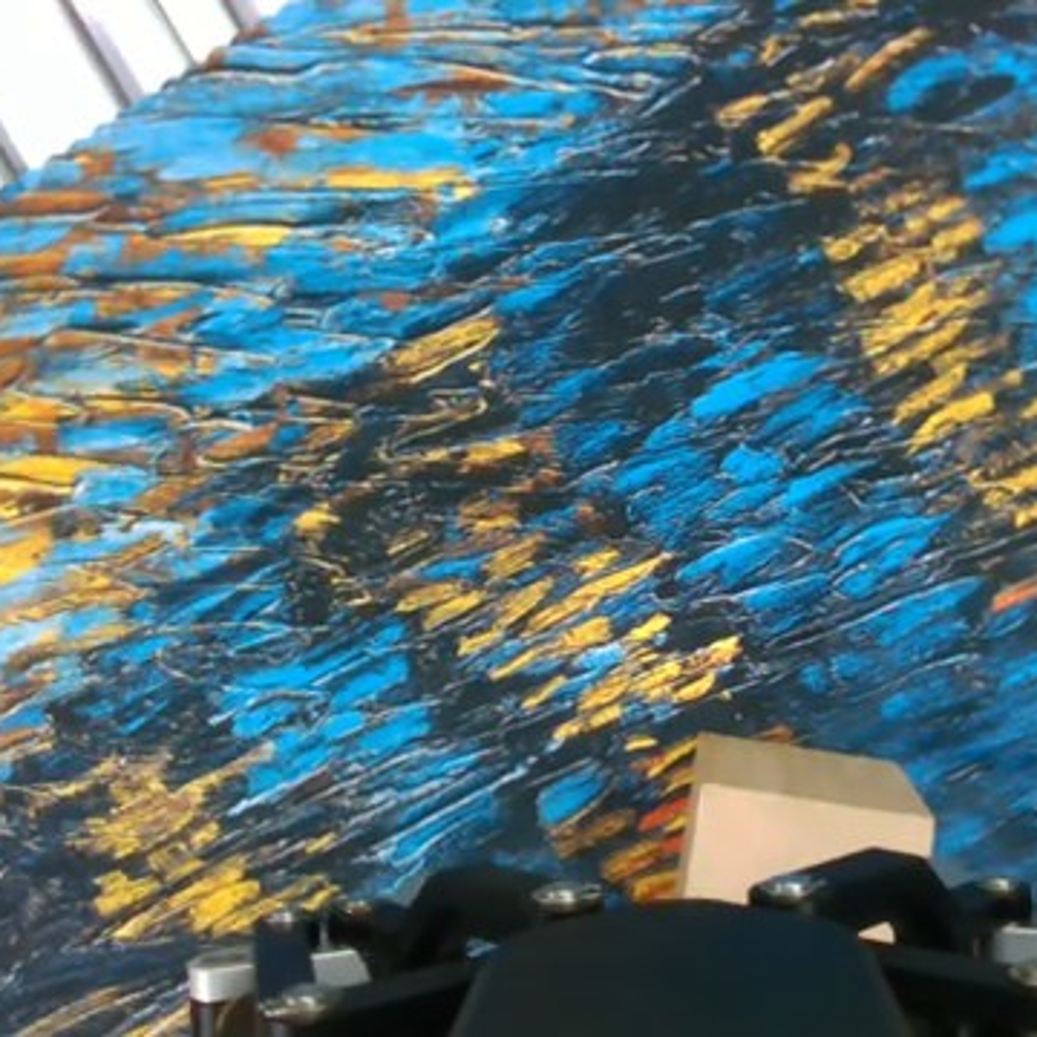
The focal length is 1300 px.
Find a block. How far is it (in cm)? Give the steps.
Location: (793, 807)
Endpoints: (690, 814), (932, 848)
Span in the image = √((932 - 690)² + (848 - 814)²) = 244 px
Physical span ≈ 6.1 cm
Depth = focal length · physical span / span in the image = 1300 · 6.1 / 244 = 32.5 cm
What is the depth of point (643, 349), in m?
0.37
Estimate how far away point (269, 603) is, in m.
0.38
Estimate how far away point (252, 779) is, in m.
0.38
